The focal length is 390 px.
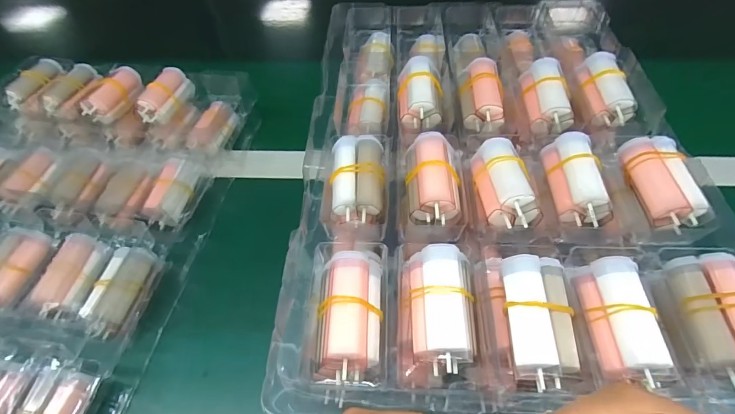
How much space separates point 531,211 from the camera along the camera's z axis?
0.824 feet

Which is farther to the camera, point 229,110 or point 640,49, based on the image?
point 640,49

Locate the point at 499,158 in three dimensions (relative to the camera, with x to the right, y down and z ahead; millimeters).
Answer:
(91, -33, 265)

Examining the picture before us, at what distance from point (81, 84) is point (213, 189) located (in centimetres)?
18.1

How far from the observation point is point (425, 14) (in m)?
0.419

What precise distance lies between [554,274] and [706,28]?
182.9 cm

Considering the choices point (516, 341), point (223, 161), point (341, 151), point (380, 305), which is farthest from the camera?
point (223, 161)

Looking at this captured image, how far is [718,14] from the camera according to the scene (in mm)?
1387

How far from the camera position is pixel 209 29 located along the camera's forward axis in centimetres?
117.8

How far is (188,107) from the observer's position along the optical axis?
1.413 ft

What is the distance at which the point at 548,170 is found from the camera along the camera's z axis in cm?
28.4

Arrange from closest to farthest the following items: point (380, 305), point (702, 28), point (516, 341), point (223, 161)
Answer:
point (516, 341)
point (380, 305)
point (223, 161)
point (702, 28)

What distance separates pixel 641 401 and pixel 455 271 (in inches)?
4.35

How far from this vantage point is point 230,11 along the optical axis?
115.4cm

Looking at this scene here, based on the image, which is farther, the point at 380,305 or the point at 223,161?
the point at 223,161

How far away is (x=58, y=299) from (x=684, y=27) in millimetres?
2041

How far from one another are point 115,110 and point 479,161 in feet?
1.179

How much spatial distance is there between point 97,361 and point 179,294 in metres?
0.073

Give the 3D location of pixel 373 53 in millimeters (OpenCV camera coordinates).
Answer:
(7, -166, 419)

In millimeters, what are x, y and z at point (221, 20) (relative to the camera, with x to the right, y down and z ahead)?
(-437, -559, 1158)

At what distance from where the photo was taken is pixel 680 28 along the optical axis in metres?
1.511

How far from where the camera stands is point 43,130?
0.413 meters

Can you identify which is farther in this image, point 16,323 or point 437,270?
point 16,323
